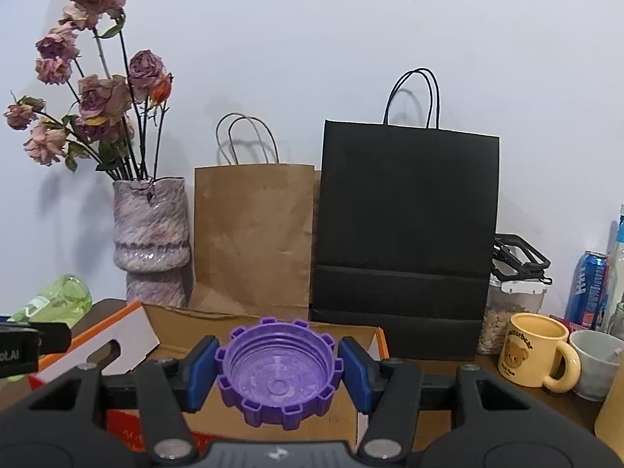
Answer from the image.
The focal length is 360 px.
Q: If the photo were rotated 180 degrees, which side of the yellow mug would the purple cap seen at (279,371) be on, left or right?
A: right
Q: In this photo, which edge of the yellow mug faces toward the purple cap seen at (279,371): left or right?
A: left
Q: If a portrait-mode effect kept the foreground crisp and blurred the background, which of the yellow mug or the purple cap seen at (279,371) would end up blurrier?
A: the yellow mug
